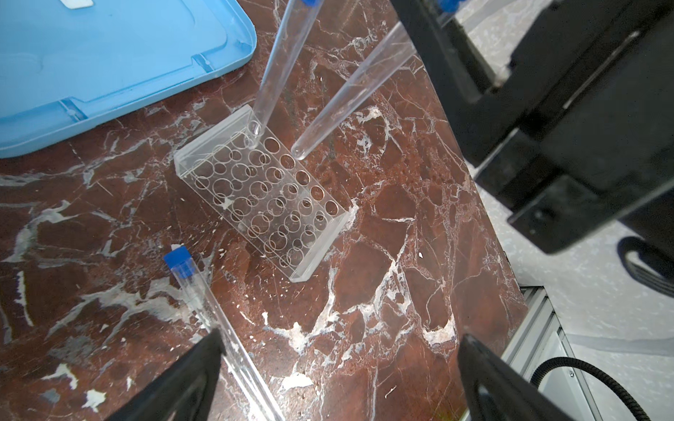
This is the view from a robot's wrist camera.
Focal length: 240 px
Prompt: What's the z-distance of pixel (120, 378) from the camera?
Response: approximately 15.7cm

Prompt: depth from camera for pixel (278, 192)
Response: approximately 24.0cm

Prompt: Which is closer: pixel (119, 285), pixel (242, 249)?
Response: pixel (119, 285)

